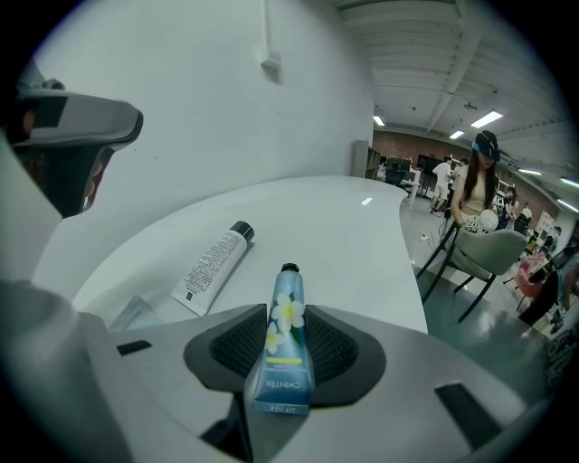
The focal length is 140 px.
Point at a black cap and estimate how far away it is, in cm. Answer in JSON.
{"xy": [244, 229], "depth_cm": 18.0}
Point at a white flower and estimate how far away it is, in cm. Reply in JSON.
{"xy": [288, 312], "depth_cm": 10.0}
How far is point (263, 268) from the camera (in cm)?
16.1
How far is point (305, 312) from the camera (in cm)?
10.2
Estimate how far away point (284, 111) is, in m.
0.509
